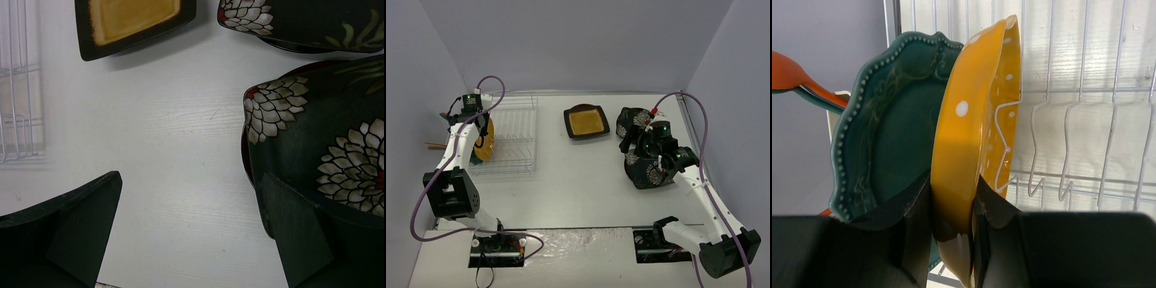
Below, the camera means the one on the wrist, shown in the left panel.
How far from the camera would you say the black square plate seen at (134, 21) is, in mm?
Roughly 353 mm
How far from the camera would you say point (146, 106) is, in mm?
Roughly 383 mm
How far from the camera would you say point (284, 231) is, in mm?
Roughly 113 mm
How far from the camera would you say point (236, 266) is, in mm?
Roughly 337 mm
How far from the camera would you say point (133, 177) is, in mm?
Roughly 395 mm
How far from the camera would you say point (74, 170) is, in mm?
Roughly 440 mm
